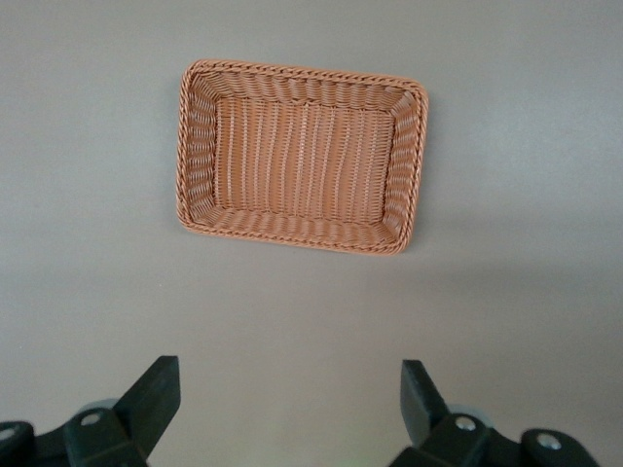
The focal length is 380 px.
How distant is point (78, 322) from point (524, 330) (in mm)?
748

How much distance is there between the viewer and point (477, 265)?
23.30 inches

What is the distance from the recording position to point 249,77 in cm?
52.7

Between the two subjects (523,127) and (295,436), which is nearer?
(523,127)

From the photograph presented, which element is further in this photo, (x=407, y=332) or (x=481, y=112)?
(x=407, y=332)

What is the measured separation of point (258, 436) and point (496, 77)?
2.292 ft

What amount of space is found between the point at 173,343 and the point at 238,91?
428 millimetres

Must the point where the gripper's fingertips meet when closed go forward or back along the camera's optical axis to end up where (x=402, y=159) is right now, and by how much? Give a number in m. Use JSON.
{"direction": "forward", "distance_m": 0.385}

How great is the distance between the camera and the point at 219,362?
644 millimetres

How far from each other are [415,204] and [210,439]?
537 mm

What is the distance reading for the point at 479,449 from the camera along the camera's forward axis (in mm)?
96

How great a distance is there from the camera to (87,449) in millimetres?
90

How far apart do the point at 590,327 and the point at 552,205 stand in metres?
0.21

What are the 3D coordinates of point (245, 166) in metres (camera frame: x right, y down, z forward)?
(-0.108, -0.111, 0.593)

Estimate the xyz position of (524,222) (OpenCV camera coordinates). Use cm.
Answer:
(32.3, -2.4, 57.7)

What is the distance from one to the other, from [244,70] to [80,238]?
392 millimetres

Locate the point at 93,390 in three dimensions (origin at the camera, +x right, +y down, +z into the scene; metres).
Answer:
(-0.393, 0.273, 0.667)

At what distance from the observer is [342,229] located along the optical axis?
23.01 inches

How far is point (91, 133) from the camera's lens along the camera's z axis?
1.967 ft

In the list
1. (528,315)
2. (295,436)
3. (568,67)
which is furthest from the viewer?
(295,436)

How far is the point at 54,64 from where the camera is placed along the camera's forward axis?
1.925 ft

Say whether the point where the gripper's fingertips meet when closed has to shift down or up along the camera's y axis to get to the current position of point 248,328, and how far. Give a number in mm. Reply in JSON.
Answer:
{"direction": "down", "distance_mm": 90}

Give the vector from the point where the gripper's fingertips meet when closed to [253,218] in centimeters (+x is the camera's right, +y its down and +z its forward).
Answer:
(-8.5, -9.3, 42.9)

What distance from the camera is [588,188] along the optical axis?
0.56 metres

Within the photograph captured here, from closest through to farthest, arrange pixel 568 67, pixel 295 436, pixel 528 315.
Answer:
pixel 568 67 → pixel 528 315 → pixel 295 436

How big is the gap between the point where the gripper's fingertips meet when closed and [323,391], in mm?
515

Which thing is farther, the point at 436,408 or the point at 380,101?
the point at 380,101
